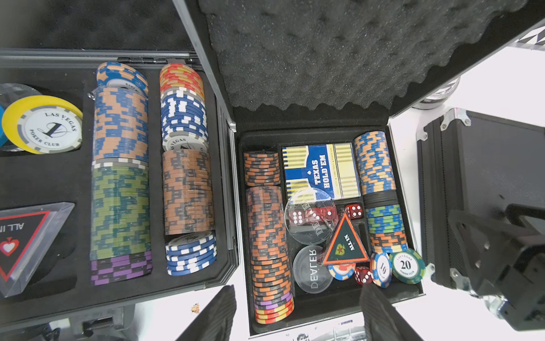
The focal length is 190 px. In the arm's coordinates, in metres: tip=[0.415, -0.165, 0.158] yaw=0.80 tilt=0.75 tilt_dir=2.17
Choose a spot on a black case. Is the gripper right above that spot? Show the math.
Black case: at (481, 162)
Where the gripper would land: (262, 256)
Offset right in the picture ≈ 0.267 m
Offset up in the picture ≈ 0.095 m
Picture right, in the arm's axes = (cos(yaw), sin(yaw)) = (cos(0.80), sin(0.80)) = (0.697, 0.717)
Picture up, in the arm's axes = (-sin(yaw), cos(yaw)) = (-0.717, 0.697)
Move = offset right × picture right + offset up × picture up = 0.267 × (0.697, 0.717) + 0.095 × (-0.717, 0.697) = (0.118, 0.258) m
Target = tip + move = (0.415, -0.165) + (0.118, 0.258) = (0.533, 0.093) m
Length of the move = √(0.118² + 0.258²) = 0.284 m
Lined up (within 0.02 m)? 0.284 ≥ 0.02, so no
